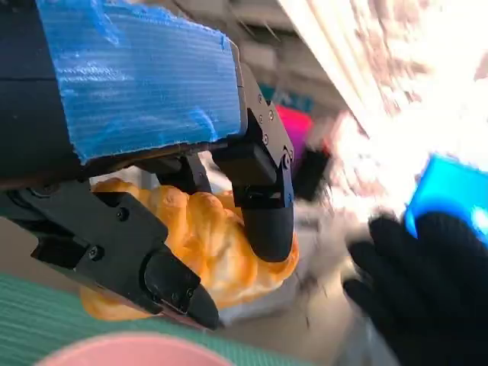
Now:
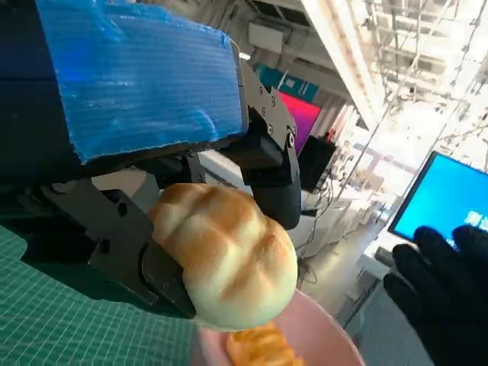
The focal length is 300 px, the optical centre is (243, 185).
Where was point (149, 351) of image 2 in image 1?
out of view
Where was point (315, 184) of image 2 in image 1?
[314, 196]
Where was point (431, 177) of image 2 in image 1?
[430, 181]
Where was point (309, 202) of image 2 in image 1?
[310, 215]
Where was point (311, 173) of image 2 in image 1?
[309, 185]
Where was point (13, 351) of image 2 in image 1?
out of view
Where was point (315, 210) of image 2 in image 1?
[317, 223]
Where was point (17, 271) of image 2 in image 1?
out of view
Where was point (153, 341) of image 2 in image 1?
out of view
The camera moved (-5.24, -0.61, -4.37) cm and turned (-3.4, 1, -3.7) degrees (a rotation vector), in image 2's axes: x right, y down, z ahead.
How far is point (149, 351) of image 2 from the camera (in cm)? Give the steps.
Match in image 1: out of view, so can't triangulate
Depth by eye: about 33.2 cm
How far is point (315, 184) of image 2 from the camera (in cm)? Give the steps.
Match in image 1: (314, 196)
Lens distortion: small
With the camera's turn undone = (314, 196) rotated by (3.4, -1, 3.7) degrees = (308, 183)
Parallax in x = 308 - 315 = -7 px, too small to triangulate
Depth by eye: about 196.7 cm
